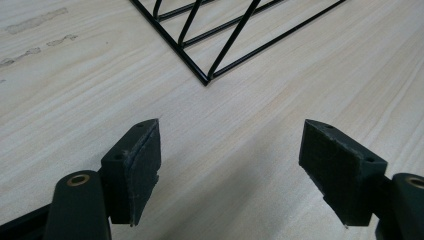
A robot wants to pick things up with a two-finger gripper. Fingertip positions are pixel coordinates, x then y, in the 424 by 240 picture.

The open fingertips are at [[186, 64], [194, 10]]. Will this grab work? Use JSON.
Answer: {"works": true}

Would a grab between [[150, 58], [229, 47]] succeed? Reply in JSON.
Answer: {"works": false, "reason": "misses"}

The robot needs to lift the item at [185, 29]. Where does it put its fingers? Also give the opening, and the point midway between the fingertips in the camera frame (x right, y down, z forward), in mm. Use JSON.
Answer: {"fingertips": [[170, 66], [191, 5]], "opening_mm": 63, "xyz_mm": [-21, -63, 158]}

